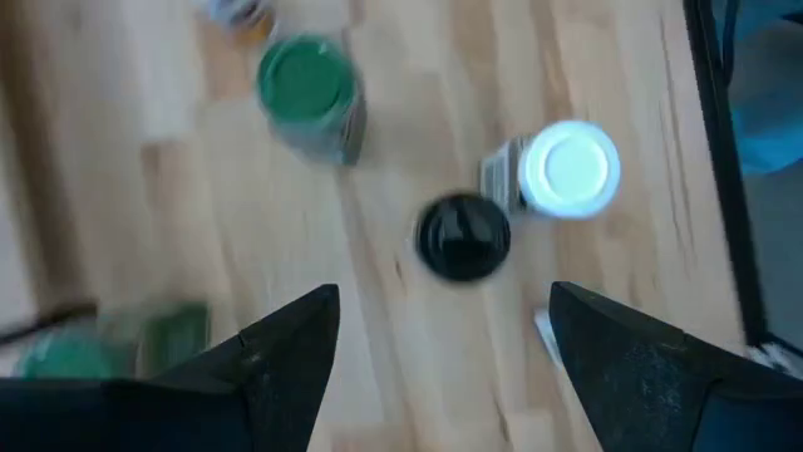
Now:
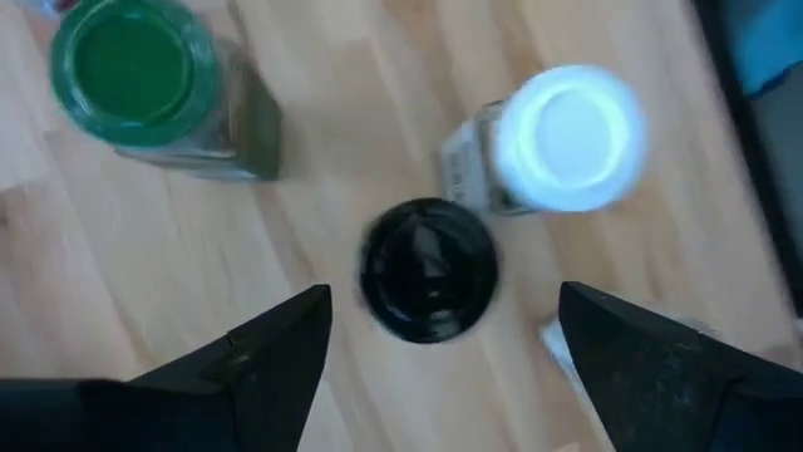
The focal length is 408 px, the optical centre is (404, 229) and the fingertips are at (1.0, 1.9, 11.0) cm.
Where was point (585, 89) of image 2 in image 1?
[583, 139]
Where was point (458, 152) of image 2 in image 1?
[493, 166]
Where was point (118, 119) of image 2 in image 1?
[289, 106]
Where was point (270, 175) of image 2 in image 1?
[351, 161]
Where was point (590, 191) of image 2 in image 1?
[581, 205]
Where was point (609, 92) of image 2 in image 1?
[600, 143]
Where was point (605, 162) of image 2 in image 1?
[593, 187]
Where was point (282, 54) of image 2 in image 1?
[374, 72]
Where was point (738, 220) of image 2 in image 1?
[712, 255]
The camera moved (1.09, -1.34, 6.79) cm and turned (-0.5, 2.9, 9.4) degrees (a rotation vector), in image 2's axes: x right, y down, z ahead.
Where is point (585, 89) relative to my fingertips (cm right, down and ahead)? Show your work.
Same point in image 1: (583, 139)
Lens distortion: small
Without the rotation = (583, 139) rotated by (0.5, -2.9, -9.4) degrees = (542, 111)
Shift in x = 542 - 585 = -43 px
Pixels from centre = 542 - 404 = 138 px
Depth = (focal length * move right - pixels from centre * move ahead) / shift = (408 * 1.09 - 138 * 6.79) / (-43) = (444.72 - 937.02) / (-43) = -492.3 / (-43) = 11.4 cm
Right of the camera = (x - centre x) * depth / focal length = (585 - 404) * 11.4 / 408 = 5.1 cm
Down from the camera = (y - centre y) * depth / focal length = (89 - 229) * 11.4 / 408 = -3.9 cm
From the fingertips = (right, down, depth) - fingertips = (5.1, -3.9, 11.4) - (1.0, 1.9, 11.0) = (4.1, -5.8, 0.4) cm
Between the fingers? no
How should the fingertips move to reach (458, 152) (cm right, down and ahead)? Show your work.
Same point in image 1: (493, 166)
Lens distortion: small
Without the rotation = (493, 166) rotated by (0.5, -2.9, -9.4) degrees = (460, 151)
Shift in x = 460 - 458 = 2 px, too small to triangulate
Estimated depth: about 18.3 cm
Right of the camera = (x - centre x) * depth / focal length = (458 - 404) * 18.3 / 408 = 2.4 cm
Down from the camera = (y - centre y) * depth / focal length = (152 - 229) * 18.3 / 408 = -3.5 cm
From the fingertips = (right, down, depth) - fingertips = (2.4, -3.5, 18.3) - (1.0, 1.9, 11.0) = (1.4, -5.4, 7.3) cm
Between the fingers? no
